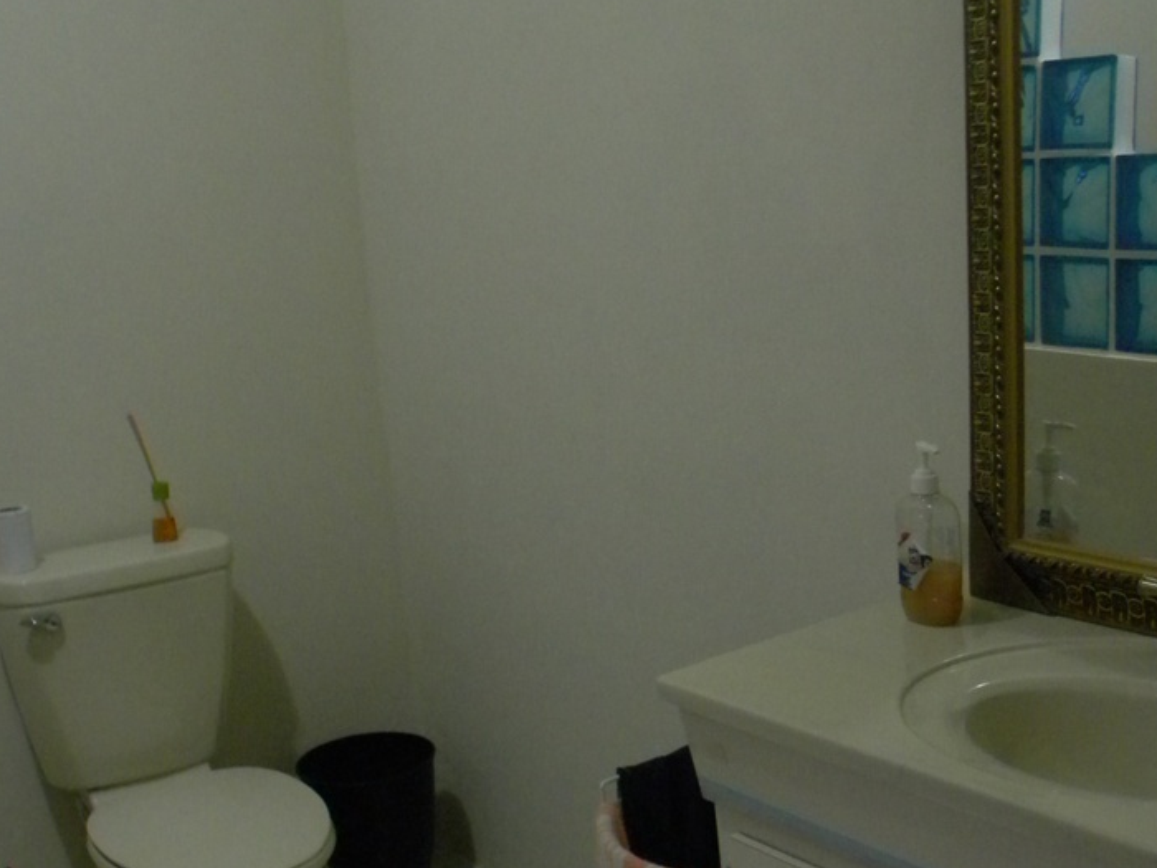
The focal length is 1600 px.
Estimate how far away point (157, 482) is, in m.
3.02
